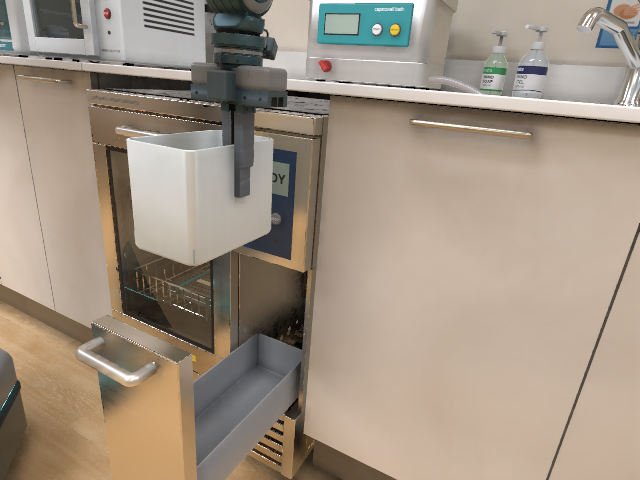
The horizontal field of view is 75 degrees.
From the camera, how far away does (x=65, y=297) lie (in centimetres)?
129.2

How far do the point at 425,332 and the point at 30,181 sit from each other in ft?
3.832

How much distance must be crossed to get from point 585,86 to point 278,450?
1.161 meters

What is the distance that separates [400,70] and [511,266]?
539 mm

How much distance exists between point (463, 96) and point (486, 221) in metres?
0.187

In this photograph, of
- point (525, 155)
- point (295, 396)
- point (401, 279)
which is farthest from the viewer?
point (295, 396)

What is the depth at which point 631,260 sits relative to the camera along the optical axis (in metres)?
0.560

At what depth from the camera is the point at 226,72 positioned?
516mm

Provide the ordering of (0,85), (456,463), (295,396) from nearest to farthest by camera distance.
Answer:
1. (456,463)
2. (295,396)
3. (0,85)

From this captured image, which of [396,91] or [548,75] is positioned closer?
[396,91]

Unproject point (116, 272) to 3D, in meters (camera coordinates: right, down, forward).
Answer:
(-0.532, 0.085, 1.093)

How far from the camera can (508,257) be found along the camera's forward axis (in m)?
0.634

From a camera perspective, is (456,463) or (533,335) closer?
(533,335)

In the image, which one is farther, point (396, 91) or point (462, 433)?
point (462, 433)

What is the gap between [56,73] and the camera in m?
1.014

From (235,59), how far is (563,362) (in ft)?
2.105

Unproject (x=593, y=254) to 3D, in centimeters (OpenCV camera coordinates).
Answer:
(37.9, 2.0, 57.9)

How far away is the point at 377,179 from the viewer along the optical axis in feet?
2.292

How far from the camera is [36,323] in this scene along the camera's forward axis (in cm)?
154.7

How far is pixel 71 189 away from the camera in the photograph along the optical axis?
1118mm

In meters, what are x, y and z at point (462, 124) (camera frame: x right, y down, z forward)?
(0.198, -0.161, 0.582)

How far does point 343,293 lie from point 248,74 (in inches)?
17.05

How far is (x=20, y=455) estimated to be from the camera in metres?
1.029
